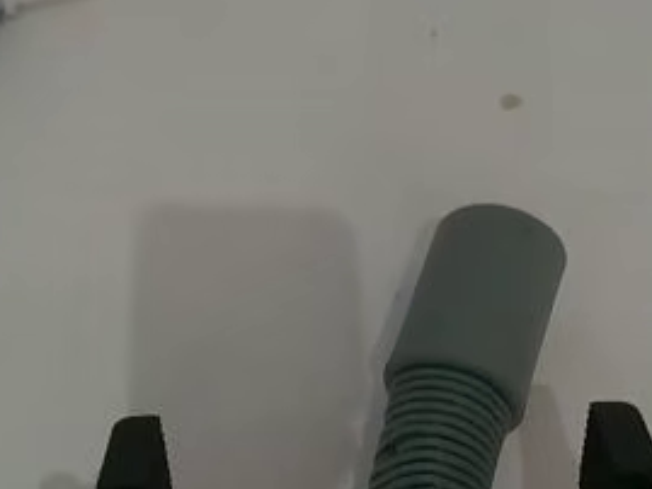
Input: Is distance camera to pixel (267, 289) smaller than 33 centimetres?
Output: Yes
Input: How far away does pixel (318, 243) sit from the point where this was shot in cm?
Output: Close to 20 centimetres.
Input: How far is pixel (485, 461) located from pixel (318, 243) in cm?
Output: They're about 6 centimetres apart.
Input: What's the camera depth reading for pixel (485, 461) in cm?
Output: The depth is 15 centimetres.
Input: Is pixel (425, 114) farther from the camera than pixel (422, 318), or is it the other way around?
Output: It's pixel (425, 114).
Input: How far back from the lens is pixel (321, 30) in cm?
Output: Close to 23 centimetres.
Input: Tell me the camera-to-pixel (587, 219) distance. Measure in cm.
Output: 20 centimetres, roughly.
